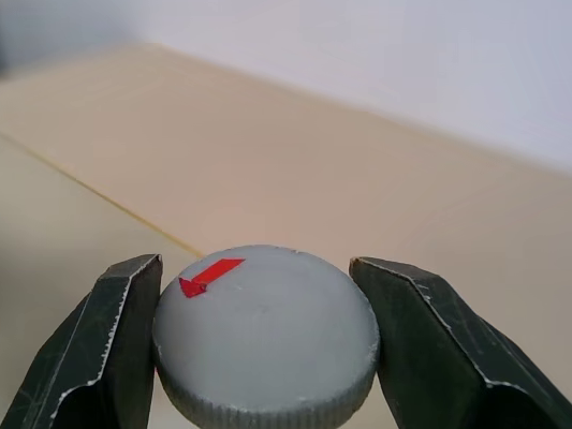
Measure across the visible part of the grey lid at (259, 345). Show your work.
True size ≈ 4.3 cm
Edge pixels: (155, 345), (378, 345)
Apparent size = 378 − 155 = 223 px
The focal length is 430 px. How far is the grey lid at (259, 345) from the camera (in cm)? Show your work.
Depth = focal length × true size ÷ apparent size = 430 × 4.3 ÷ 223 = 8.3 cm
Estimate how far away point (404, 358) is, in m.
0.076
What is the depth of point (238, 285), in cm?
9.1
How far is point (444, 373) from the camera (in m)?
0.064
